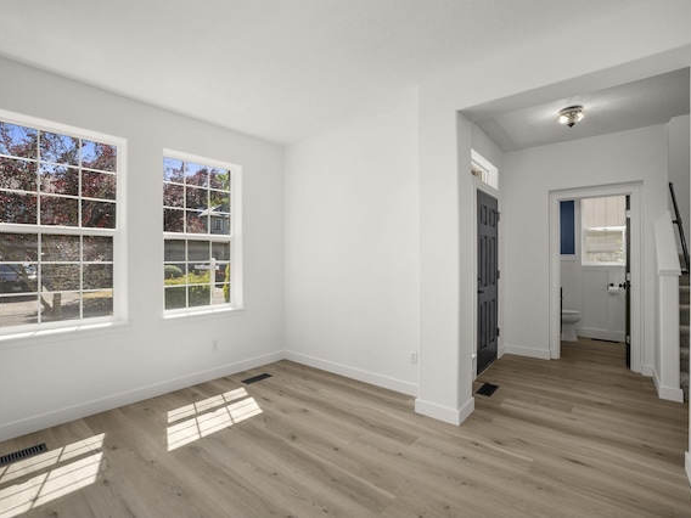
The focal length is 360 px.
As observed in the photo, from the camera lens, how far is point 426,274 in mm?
3151

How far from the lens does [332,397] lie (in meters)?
3.52

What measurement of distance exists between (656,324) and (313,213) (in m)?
4.00

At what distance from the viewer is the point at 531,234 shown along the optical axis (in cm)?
503

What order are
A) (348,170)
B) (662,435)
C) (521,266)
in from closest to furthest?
(662,435)
(348,170)
(521,266)

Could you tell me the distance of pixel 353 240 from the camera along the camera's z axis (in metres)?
4.12

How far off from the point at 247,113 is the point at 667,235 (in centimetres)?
441

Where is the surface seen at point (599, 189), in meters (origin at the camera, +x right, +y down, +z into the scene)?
(3.17, -0.88, 4.71)

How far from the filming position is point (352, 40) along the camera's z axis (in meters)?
2.52

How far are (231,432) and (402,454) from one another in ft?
4.26

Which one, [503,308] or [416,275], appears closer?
[416,275]

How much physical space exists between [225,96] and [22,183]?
1804 mm

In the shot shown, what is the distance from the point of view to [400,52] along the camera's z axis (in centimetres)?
269

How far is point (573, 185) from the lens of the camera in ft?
15.5

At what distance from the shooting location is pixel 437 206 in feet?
10.1

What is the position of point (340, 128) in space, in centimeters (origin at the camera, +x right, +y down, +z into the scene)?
(-7, -152, 420)

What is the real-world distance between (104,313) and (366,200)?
2806 millimetres

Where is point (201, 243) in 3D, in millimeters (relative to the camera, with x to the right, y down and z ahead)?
(-1610, -171, 3961)

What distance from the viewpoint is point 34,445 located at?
8.27 ft

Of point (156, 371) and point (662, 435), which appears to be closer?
point (662, 435)

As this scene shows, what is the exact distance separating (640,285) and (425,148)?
3299 mm

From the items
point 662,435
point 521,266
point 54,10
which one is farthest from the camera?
point 521,266

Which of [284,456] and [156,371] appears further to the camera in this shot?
[156,371]
